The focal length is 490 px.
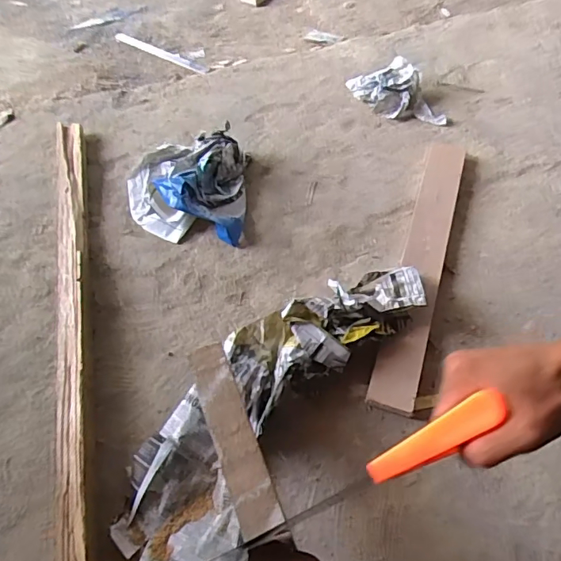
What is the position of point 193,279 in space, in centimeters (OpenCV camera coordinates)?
(-12.7, -0.2, 71.0)

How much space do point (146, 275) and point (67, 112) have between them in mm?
425

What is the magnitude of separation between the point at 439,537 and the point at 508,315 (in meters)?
0.30

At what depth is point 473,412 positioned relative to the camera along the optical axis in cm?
31.4

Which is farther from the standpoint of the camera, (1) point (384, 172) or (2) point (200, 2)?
(2) point (200, 2)

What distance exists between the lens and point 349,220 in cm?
76.0

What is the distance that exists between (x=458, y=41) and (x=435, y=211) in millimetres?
476

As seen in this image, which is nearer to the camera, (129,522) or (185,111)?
(129,522)

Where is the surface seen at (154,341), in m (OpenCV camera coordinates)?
(-0.172, 0.084, 0.661)

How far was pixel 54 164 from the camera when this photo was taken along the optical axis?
2.786 feet

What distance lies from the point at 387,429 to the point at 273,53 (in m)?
0.81

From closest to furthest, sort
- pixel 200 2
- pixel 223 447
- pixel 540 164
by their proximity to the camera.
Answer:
pixel 223 447, pixel 540 164, pixel 200 2

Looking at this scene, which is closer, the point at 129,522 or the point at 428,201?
the point at 129,522

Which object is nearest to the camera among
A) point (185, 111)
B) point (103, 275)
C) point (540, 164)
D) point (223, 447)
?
point (223, 447)

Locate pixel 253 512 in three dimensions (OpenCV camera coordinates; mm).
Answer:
(-24, 207, 433)

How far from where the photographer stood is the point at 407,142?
2.791 feet

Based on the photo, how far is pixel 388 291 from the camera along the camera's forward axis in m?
0.63

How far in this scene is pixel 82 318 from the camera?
2.129 ft

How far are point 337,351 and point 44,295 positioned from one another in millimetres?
433

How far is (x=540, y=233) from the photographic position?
72.7 centimetres

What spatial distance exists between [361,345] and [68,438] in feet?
1.19

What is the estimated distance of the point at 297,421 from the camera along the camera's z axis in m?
0.59

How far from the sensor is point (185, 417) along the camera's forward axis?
0.58m
